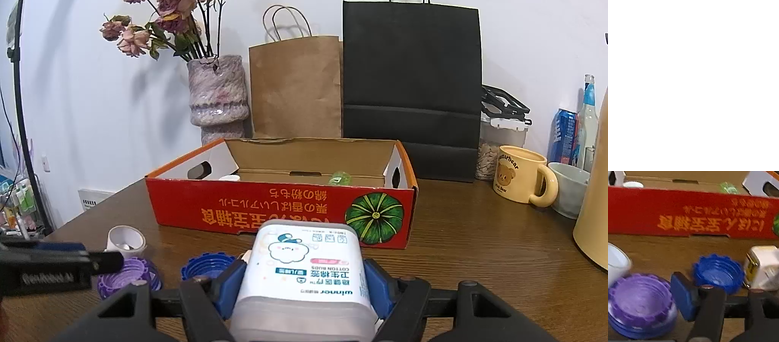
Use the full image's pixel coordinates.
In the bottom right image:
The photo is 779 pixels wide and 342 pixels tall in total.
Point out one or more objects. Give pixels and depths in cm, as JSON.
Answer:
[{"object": "white plug adapter", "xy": [766, 271], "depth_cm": 23.3}, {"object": "blue ridged cap", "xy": [717, 272], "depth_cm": 25.6}, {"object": "purple ridged cap", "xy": [640, 299], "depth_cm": 15.5}]

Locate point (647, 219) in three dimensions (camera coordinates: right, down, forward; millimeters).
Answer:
(-58, -47, 283)

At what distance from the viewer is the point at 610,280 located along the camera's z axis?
0.194 m

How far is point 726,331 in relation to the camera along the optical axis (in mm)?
202

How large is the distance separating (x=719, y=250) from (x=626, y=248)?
0.120m

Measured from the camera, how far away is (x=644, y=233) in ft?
0.974

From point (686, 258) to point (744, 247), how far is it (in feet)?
0.299

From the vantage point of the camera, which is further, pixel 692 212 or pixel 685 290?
pixel 692 212

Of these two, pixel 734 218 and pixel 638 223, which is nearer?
pixel 638 223

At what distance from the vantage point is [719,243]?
1.037 feet

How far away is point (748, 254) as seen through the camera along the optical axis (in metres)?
0.242

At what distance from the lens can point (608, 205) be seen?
0.260 meters

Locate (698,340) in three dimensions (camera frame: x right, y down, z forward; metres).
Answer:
(0.003, 0.026, 0.069)

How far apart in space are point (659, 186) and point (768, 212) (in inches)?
9.41

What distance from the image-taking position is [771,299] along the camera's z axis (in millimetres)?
100

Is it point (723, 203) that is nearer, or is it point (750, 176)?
point (723, 203)

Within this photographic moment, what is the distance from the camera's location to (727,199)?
11.24 inches

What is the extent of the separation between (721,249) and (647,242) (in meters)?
0.099
